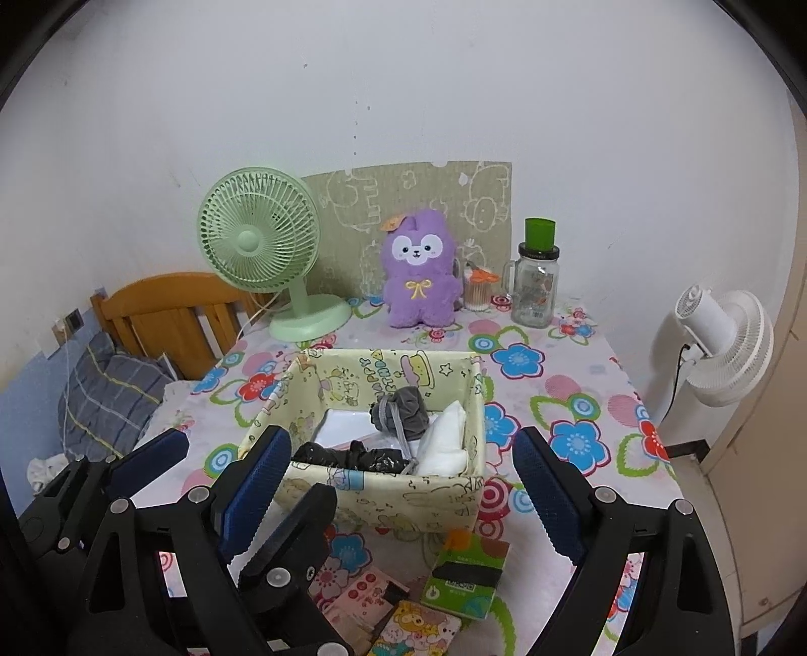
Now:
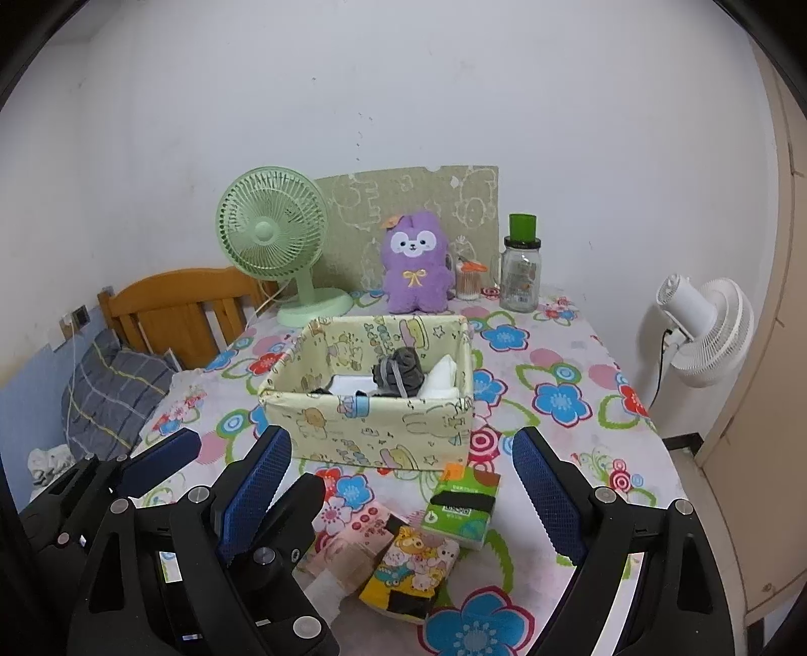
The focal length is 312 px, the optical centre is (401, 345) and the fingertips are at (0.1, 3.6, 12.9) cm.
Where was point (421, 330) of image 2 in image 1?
[426, 368]
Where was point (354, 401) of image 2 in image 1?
[346, 477]
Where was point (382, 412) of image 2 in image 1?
[379, 489]
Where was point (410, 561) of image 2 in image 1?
[409, 639]
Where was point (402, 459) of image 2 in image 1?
[403, 523]
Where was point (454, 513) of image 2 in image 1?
[457, 589]
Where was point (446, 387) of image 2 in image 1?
[454, 449]
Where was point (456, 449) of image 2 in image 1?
[463, 519]
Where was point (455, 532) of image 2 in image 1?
[458, 609]
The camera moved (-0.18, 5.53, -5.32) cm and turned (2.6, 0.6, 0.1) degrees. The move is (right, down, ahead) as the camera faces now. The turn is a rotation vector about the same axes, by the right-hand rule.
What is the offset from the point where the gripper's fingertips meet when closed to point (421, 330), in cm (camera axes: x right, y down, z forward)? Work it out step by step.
Match in image 1: (426, 368)
Lens distortion: small
With the camera's turn undone = (426, 368) rotated by (-2.6, -0.6, -0.1) degrees = (423, 382)
Shift in y = 382 - 330 = 52 px
Pixels from centre = 382 - 345 = 37 px
Depth = (focal length * move down - pixels from centre * move ahead) / shift = (312 * 5.53 - 37 * (-5.32)) / 52 = (1725.36 - (-196.84)) / 52 = 1922.2 / 52 = 37.0 cm
Right of the camera = (x - centre x) * depth / focal length = (421 - 401) * 37.0 / 312 = 2.4 cm
Down from the camera = (y - centre y) * depth / focal length = (330 - 345) * 37.0 / 312 = -1.8 cm
From the fingertips = (right, down, depth) - fingertips = (2.4, -1.8, 37.0) - (0.1, 3.6, 12.9) = (2.3, -5.4, 24.1) cm
Between the fingers? no
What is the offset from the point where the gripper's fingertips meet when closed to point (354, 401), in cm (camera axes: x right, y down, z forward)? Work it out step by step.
Match in image 1: (346, 477)
Lens distortion: too large to triangulate
Estimated depth ≈ 25.0 cm
Right of the camera = (x - centre x) * depth / focal length = (354 - 401) * 25.0 / 312 = -3.8 cm
Down from the camera = (y - centre y) * depth / focal length = (401 - 345) * 25.0 / 312 = 4.5 cm
From the fingertips = (right, down, depth) - fingertips = (-3.8, 4.5, 25.0) - (0.1, 3.6, 12.9) = (-3.9, 0.9, 12.1) cm
Between the fingers? no
